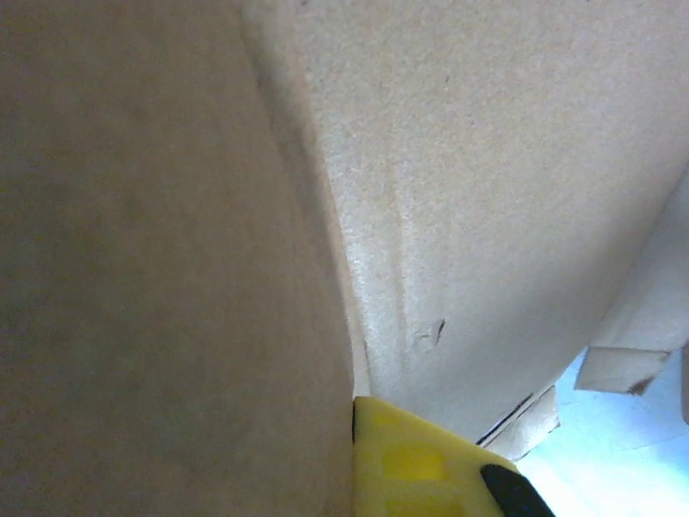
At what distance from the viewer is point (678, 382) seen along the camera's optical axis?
0.27m

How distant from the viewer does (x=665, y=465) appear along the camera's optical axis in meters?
0.33

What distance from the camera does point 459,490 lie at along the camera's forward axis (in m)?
0.06

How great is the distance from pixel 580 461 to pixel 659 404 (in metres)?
0.16

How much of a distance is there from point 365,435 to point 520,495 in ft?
0.09

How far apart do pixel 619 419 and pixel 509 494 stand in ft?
1.17

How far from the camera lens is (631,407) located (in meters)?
0.32

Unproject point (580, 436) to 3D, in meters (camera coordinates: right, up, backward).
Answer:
(0.224, -0.164, -0.389)

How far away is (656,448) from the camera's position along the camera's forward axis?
32.4cm

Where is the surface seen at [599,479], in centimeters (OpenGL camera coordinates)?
(25.4, -21.5, -41.0)

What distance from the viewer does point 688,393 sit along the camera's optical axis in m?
0.27

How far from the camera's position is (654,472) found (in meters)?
0.34

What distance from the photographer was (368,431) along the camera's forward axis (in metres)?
0.07

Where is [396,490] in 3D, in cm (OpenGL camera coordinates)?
(0.8, -3.2, -5.8)

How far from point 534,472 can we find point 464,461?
54.4 centimetres

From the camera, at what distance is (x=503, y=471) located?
2.40 inches
